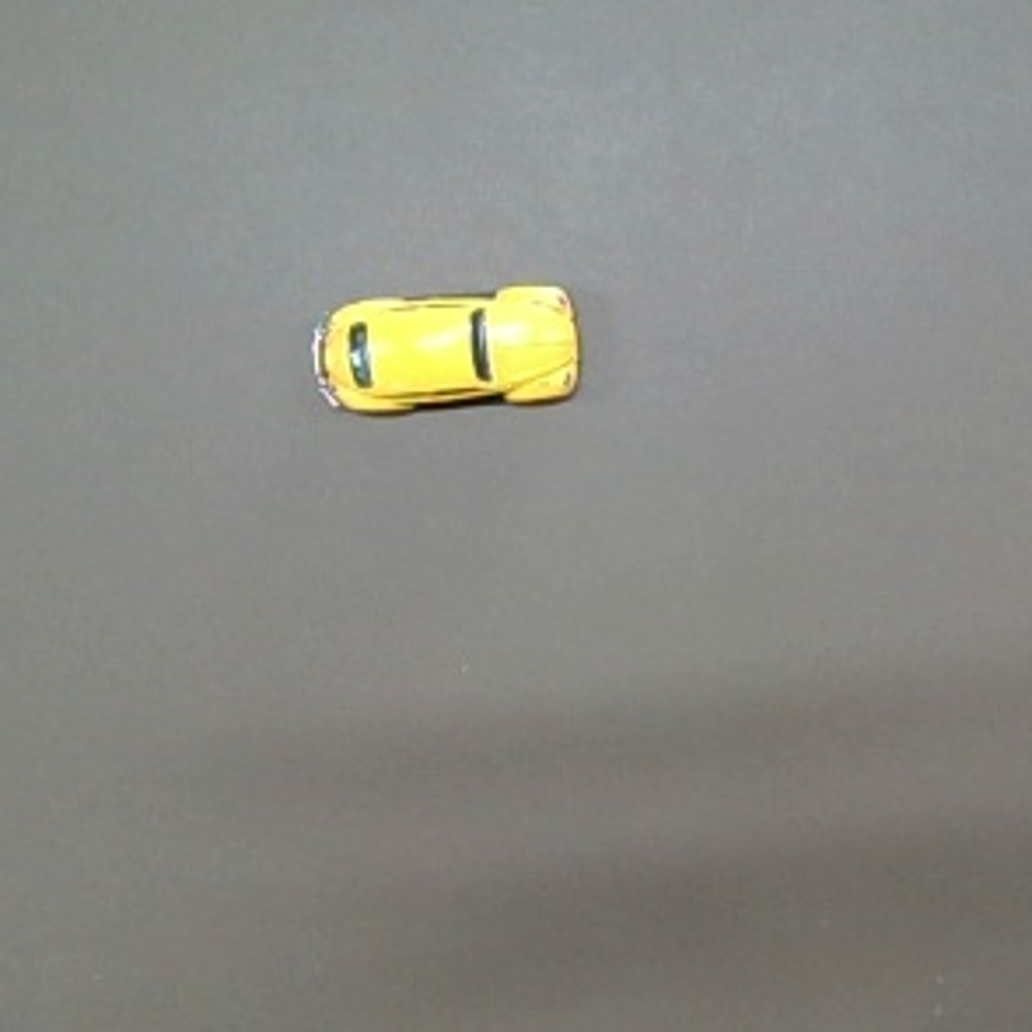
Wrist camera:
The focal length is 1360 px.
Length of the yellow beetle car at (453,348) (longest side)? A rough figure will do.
It's 11 cm long.
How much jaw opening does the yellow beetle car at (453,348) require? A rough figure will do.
I'd estimate 4 cm.
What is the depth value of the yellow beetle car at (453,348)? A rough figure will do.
It's about 55 cm away.
